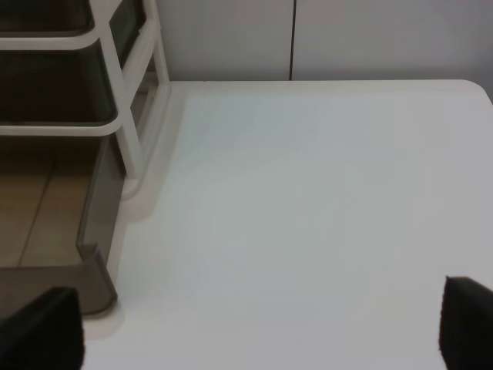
The distance from the fingertips to the bottom drawer at [62, 183] is 42.7 cm.
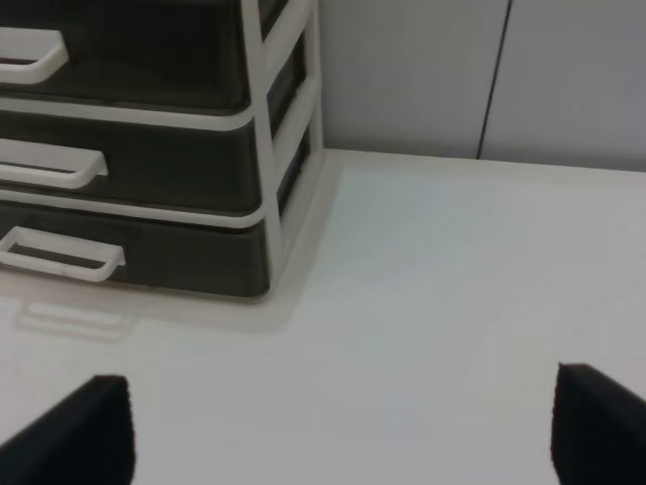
The distance from the fingertips to the bottom drawer at [86, 247] is 43.3 cm.
